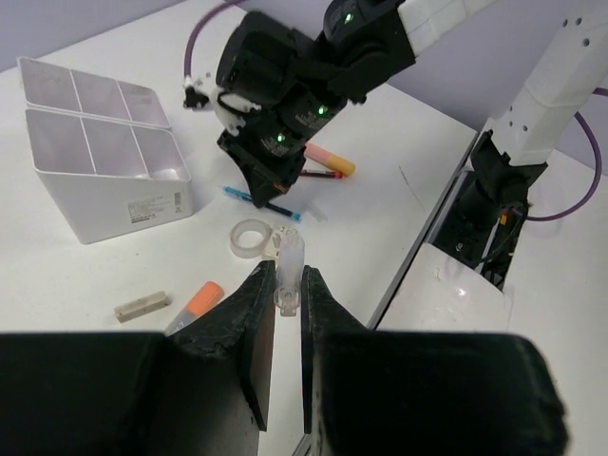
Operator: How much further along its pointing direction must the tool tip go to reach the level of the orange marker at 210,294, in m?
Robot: ~0.133 metres
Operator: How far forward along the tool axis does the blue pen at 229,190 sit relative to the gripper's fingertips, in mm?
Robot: ~300 millimetres
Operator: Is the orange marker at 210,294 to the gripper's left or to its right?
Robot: Left
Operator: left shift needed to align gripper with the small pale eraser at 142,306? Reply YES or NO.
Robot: YES
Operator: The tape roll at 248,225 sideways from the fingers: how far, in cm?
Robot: 7.0 centimetres to the left
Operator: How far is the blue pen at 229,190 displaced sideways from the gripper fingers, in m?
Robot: 0.103 metres to the left
